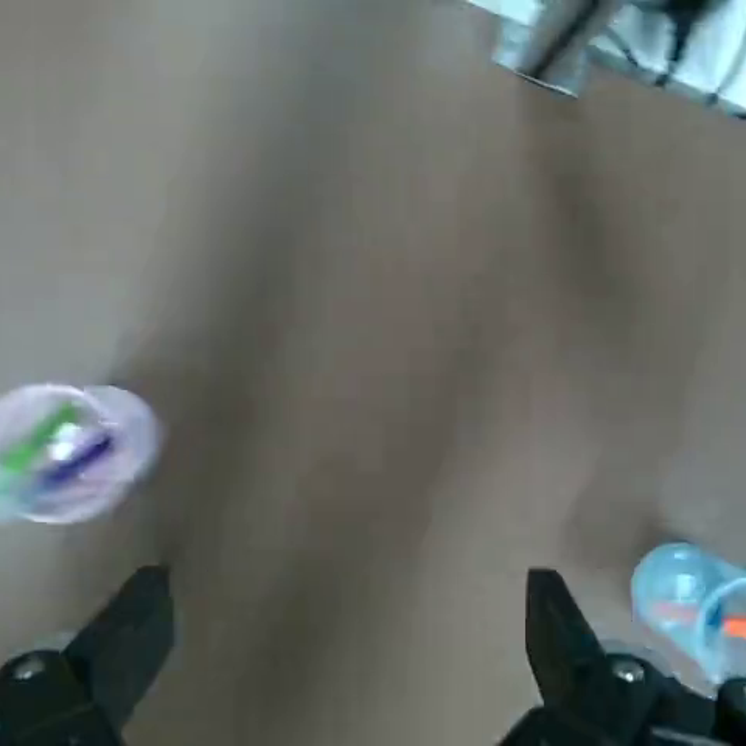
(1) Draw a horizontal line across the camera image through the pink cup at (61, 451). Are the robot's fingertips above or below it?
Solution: In the camera image, the robot's fingertips are below the pink cup at (61, 451).
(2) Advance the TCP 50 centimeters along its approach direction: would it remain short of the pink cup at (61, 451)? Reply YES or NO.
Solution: NO
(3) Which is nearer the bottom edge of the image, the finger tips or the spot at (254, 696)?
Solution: The spot at (254, 696) is nearer the bottom of the image than the finger tips.
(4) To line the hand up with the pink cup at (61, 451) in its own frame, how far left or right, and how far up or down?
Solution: It's 224 millimeters left and 32 millimeters down.
